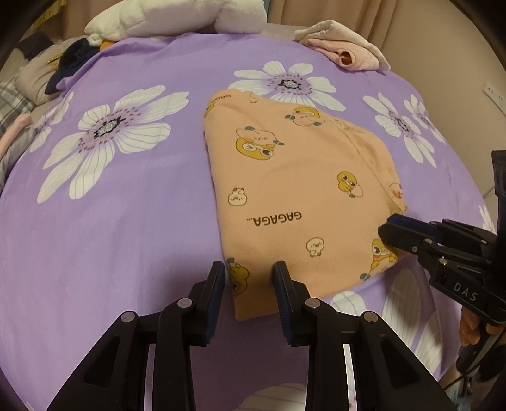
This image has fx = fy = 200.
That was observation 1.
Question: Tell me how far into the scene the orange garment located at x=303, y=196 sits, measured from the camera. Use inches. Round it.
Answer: About 6 inches.

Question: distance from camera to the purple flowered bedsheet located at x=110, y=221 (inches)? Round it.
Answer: About 5 inches.

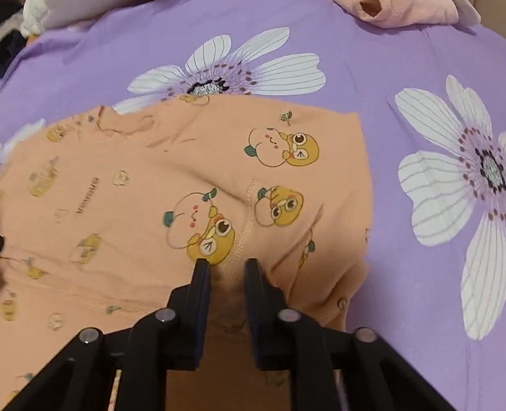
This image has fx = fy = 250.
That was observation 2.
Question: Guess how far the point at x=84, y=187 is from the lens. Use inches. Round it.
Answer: About 6 inches.

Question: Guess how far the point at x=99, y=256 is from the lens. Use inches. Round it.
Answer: About 5 inches.

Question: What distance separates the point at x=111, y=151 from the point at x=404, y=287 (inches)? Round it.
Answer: About 9 inches.

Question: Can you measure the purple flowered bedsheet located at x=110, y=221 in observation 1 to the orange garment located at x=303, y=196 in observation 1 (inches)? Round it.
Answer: About 6 inches.

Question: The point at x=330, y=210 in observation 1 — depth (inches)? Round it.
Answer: About 5 inches.

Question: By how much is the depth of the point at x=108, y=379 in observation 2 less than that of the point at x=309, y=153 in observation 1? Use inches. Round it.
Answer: 4 inches.

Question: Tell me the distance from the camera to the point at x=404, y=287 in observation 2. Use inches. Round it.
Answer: About 4 inches.

